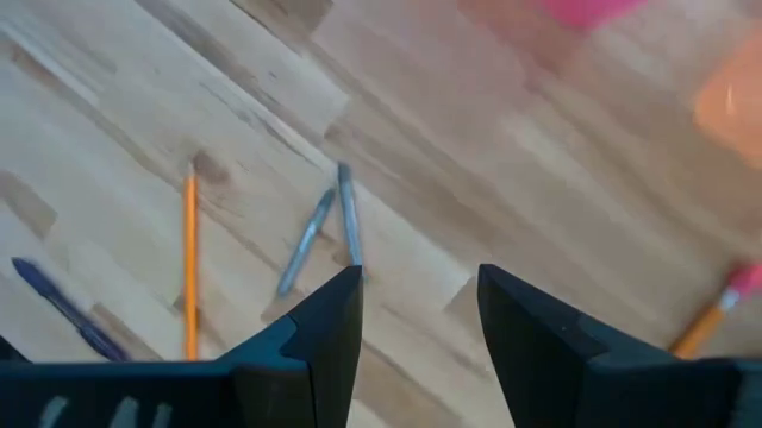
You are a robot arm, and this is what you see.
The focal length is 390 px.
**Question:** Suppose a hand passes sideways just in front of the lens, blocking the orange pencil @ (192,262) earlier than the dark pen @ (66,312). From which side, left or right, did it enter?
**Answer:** right

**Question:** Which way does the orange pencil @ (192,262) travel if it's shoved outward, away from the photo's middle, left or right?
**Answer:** left

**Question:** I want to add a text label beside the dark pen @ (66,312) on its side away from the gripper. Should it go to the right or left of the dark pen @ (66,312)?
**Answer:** left

